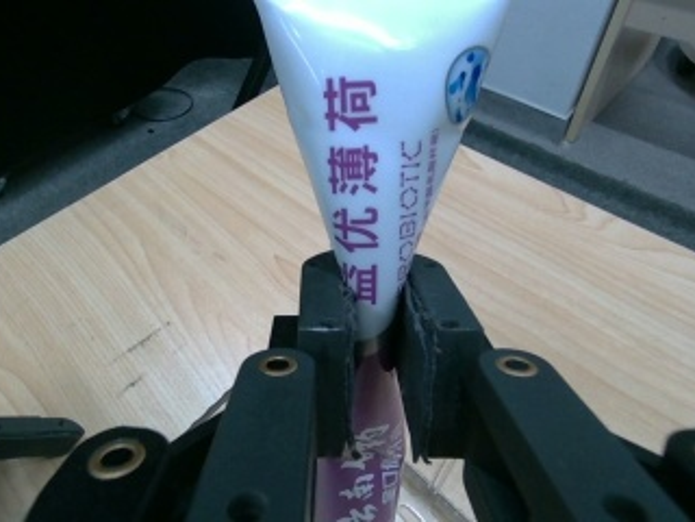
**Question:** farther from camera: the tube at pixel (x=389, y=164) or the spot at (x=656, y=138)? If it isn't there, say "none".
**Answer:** the spot at (x=656, y=138)

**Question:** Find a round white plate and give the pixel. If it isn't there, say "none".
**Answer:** none

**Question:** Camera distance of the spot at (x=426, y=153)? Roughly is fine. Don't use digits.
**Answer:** seven centimetres

